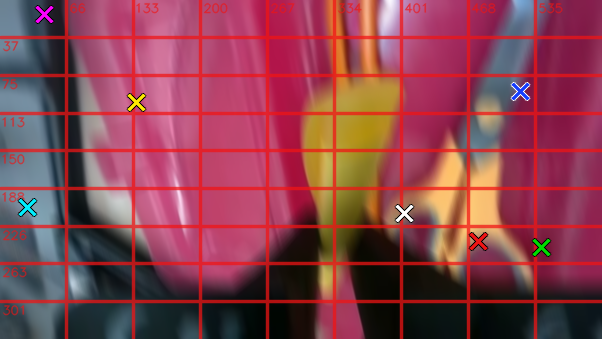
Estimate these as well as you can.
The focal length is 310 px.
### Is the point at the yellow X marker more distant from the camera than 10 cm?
yes

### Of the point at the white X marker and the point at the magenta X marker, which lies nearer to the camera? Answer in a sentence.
For the point at the white X marker versus the point at the magenta X marker, closer to the camera is the point at the white X marker.

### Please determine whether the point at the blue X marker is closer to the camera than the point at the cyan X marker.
yes

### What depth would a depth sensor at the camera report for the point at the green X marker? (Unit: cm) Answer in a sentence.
The point at the green X marker appears at a camera distance of 15.3 cm.

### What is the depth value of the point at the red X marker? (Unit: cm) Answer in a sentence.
As far as I can tell, the point at the red X marker is 15.3 cm from the camera.

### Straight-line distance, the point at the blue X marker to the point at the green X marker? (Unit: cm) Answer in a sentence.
Measured in 3D, the distance from the point at the blue X marker to the point at the green X marker is 8.0 cm.

